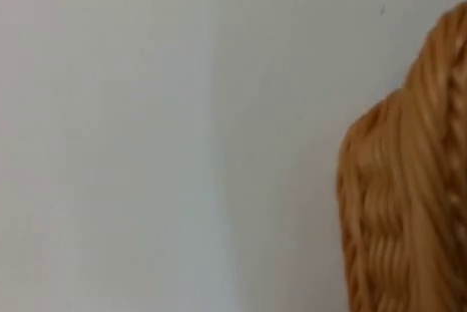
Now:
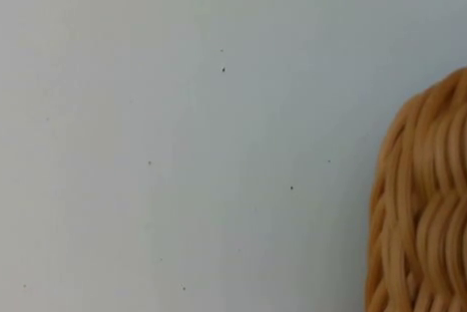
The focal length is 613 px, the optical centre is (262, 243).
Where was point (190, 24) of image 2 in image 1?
out of view
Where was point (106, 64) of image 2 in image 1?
out of view
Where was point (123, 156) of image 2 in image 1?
out of view
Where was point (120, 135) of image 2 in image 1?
out of view
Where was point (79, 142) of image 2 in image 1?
out of view
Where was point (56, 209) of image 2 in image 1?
out of view
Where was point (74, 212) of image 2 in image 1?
out of view
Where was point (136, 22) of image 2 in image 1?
out of view
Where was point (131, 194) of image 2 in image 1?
out of view
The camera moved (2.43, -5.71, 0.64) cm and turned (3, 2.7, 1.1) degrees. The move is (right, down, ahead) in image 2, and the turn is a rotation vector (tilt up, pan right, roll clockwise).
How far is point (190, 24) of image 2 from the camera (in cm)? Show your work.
Match in image 1: out of view, so can't triangulate
Estimated depth ≈ 20.4 cm
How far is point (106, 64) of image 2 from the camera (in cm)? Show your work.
Match in image 1: out of view, so can't triangulate
Estimated depth ≈ 18.8 cm
